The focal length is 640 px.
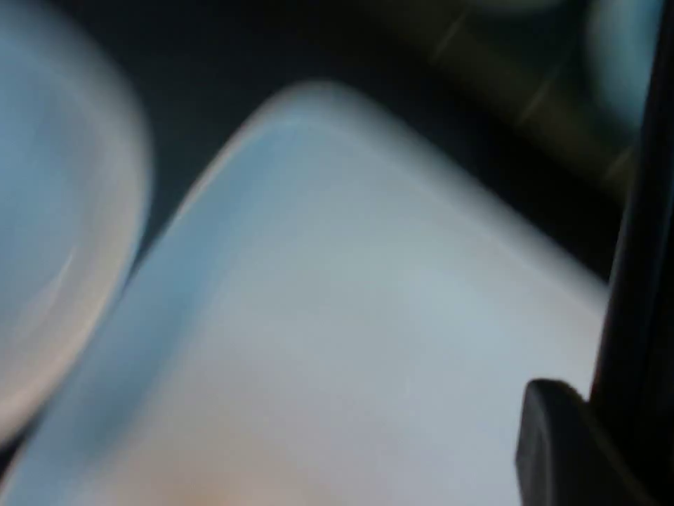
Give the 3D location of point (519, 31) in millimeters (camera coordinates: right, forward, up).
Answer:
(79, 275, 96)

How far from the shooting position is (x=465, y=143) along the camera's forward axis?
27.2 centimetres

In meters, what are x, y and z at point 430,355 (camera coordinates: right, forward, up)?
(0.039, 0.261, -0.042)

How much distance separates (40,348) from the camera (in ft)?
0.811

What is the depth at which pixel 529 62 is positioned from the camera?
27.4cm

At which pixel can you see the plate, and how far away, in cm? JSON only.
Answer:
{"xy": [359, 315], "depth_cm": 26.3}

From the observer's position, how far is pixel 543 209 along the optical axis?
267mm

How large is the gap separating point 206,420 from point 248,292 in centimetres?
5.5

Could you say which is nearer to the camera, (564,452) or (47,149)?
(564,452)

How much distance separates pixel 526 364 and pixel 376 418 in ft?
0.216

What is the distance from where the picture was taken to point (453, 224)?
0.261 m

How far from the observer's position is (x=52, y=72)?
26.9cm

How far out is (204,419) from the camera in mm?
260

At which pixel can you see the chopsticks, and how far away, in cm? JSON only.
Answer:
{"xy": [669, 210], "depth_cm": 9.6}

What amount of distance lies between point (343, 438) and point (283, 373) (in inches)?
1.42

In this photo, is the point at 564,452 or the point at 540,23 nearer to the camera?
the point at 564,452

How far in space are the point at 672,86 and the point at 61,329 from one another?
0.735 ft

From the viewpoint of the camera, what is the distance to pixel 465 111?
0.273m
